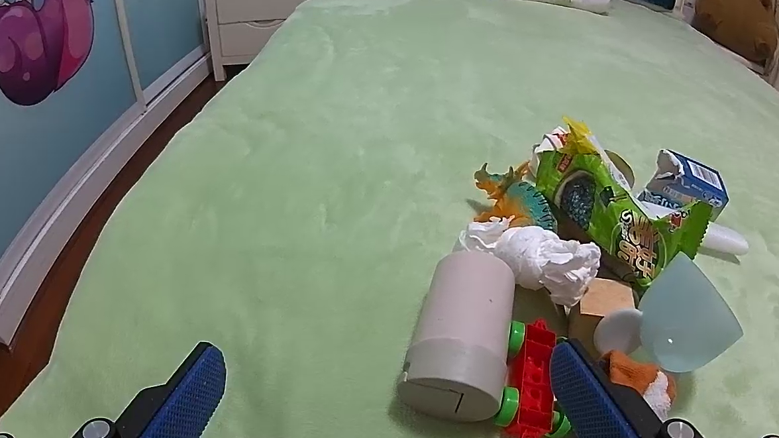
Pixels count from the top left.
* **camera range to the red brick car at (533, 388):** 0.190 m
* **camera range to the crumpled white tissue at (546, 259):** 0.213 m
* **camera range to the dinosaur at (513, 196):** 0.270 m
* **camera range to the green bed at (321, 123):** 0.392 m
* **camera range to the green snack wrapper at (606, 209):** 0.225 m
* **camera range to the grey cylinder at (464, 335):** 0.181 m
